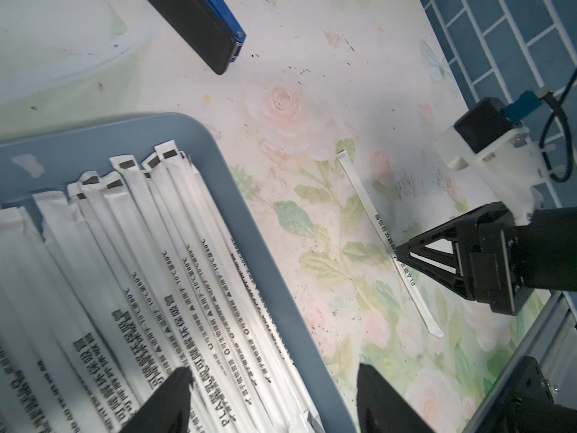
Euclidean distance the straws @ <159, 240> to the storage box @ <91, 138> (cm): 7.1
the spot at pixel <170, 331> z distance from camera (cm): 15.6
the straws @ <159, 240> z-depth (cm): 16.8
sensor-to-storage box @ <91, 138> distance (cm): 14.4
